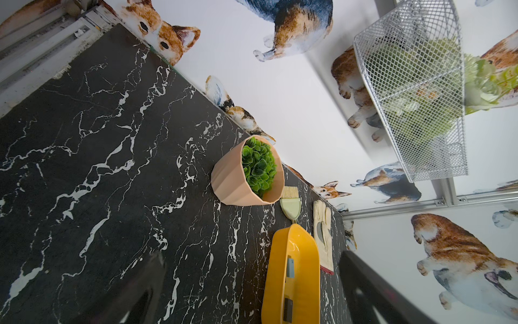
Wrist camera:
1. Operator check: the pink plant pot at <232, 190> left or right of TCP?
left
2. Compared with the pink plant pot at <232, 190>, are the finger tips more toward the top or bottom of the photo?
Bottom
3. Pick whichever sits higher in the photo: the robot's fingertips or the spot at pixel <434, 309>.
The robot's fingertips
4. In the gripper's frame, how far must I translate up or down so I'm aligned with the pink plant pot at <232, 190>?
12.2 centimeters down
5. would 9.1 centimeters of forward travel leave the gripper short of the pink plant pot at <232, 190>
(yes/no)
Yes
